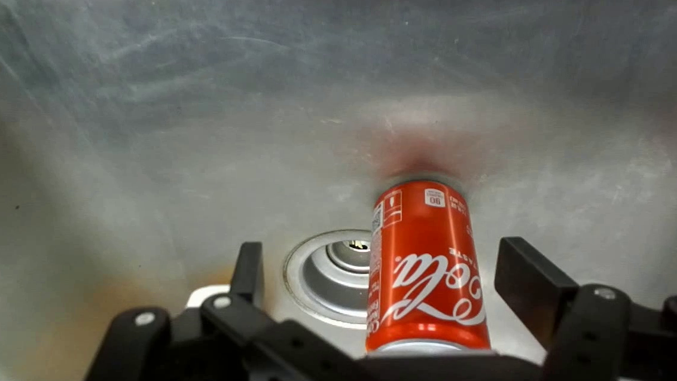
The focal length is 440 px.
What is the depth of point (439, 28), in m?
0.194
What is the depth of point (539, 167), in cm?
23.7
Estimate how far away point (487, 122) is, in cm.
22.3
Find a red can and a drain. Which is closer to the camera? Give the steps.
Red can: at (429, 266), depth ≈ 20.9 cm
Drain: at (325, 296), depth ≈ 37.0 cm
Depths: 20.9 < 37.0
Answer: red can
